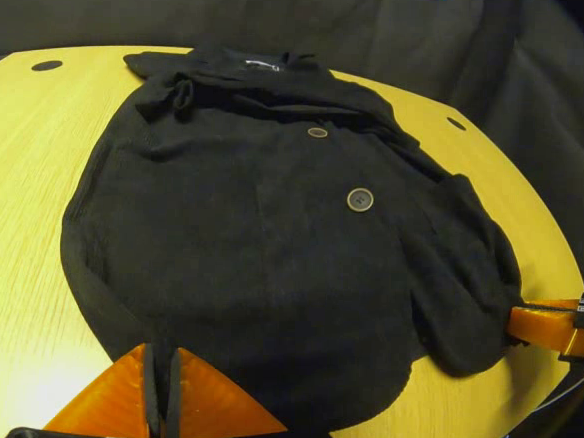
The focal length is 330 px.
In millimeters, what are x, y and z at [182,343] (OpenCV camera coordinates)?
(-52, 74, 145)

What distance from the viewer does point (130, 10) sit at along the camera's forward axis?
44.8 centimetres

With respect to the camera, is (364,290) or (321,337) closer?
(321,337)

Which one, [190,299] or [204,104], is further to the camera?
[204,104]

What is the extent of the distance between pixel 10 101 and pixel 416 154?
0.482 metres

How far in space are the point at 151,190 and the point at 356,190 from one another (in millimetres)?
165

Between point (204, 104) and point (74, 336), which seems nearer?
point (74, 336)

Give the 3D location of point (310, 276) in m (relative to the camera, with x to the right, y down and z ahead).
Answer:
(0.013, 0.039, 0.194)

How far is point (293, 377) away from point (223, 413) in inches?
2.67

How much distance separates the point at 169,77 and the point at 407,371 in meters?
0.358

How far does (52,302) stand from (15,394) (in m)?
0.065

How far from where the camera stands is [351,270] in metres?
0.204

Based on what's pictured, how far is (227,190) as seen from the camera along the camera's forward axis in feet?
0.763

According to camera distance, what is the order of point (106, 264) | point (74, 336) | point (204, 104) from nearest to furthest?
point (74, 336)
point (106, 264)
point (204, 104)

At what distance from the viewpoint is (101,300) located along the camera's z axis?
13.8 cm

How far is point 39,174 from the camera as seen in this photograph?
0.609 feet

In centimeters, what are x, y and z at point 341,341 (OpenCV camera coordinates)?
(3.4, 7.7, 17.0)

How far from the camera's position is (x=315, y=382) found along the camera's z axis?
0.498 ft

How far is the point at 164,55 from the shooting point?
39.5 centimetres

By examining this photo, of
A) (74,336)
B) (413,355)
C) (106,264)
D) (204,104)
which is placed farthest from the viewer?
(204,104)

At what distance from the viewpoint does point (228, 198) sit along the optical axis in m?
0.227

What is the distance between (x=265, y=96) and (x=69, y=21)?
507 mm

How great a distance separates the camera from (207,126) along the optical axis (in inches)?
11.32
